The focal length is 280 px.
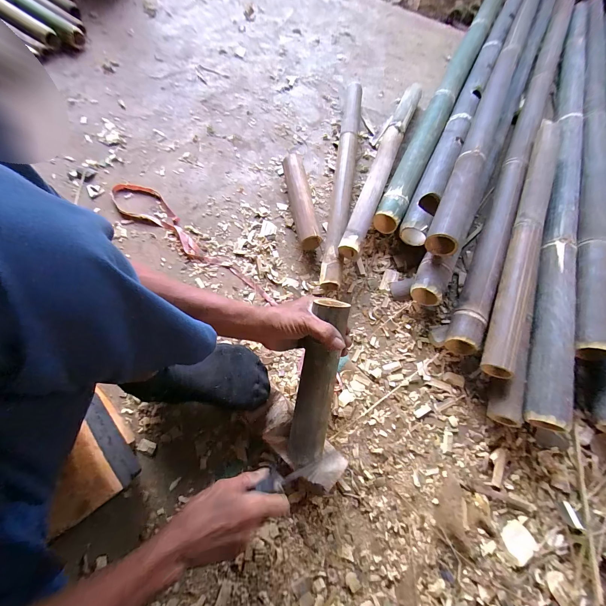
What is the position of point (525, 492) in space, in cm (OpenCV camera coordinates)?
(38.8, 33.2, 49.2)

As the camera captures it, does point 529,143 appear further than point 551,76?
No

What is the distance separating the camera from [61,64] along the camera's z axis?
802 millimetres

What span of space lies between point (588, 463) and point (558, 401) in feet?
0.56

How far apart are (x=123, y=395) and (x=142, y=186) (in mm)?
489

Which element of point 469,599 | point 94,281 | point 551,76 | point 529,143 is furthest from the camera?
point 551,76

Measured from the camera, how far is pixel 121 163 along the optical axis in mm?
706

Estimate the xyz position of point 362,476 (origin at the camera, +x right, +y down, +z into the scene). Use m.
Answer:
(0.102, 0.301, 0.487)

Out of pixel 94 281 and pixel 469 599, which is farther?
pixel 469 599

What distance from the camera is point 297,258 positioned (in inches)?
25.38

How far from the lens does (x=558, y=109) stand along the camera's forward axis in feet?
2.78

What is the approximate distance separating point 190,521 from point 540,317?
661 millimetres

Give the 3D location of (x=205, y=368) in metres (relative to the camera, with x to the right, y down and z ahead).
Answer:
(-0.164, 0.111, 0.473)

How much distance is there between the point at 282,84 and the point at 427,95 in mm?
431

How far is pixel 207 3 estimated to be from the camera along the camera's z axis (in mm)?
921

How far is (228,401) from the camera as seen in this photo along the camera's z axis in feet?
1.52

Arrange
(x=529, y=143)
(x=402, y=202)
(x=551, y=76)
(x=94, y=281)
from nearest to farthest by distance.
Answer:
(x=94, y=281) → (x=402, y=202) → (x=529, y=143) → (x=551, y=76)

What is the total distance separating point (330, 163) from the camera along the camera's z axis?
0.75m

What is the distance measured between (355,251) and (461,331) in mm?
251

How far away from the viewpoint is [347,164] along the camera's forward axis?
66.9 cm

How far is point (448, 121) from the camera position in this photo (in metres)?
0.73

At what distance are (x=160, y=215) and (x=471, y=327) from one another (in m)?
0.71
